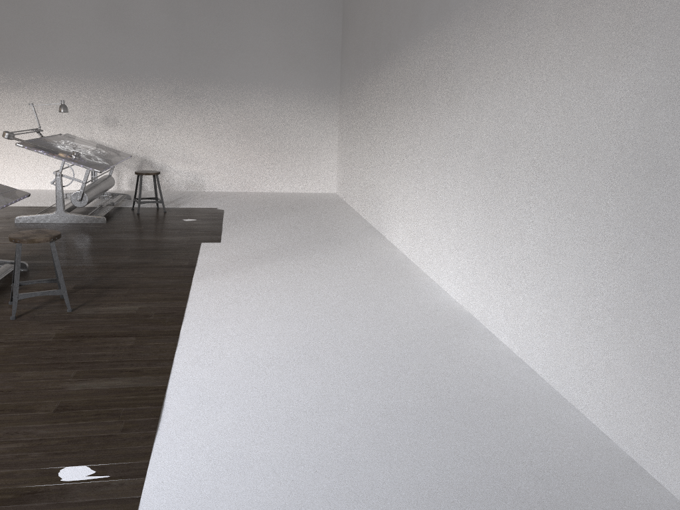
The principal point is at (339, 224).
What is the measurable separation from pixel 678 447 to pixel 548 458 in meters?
0.50

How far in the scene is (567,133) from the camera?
3.03m

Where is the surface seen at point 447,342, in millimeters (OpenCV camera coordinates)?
(678, 746, 3718)

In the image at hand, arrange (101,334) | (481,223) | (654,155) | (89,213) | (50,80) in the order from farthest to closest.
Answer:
(50,80) > (89,213) > (481,223) > (101,334) > (654,155)

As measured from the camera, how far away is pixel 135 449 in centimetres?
245

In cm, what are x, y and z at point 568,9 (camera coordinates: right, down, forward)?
(117, -110, 303)

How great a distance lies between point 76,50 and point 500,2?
7163mm

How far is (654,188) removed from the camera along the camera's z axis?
2401 mm

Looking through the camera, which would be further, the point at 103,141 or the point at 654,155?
the point at 103,141

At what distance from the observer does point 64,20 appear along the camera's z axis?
8704mm

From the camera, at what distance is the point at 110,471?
231 centimetres

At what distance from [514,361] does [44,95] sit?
26.8 feet

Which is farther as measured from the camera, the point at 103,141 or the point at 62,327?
the point at 103,141

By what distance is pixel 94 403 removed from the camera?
281 centimetres

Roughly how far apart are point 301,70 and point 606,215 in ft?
24.2

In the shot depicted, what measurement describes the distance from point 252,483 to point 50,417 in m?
1.06

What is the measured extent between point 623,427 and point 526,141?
164 cm

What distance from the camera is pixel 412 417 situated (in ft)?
9.17

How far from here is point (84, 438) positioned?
2.52 meters

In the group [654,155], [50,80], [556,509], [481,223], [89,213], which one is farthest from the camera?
[50,80]

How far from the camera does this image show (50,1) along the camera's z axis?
8.62 metres

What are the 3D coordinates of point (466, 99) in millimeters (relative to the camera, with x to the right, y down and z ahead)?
(936, -920, 4349)

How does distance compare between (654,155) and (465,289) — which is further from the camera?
(465,289)
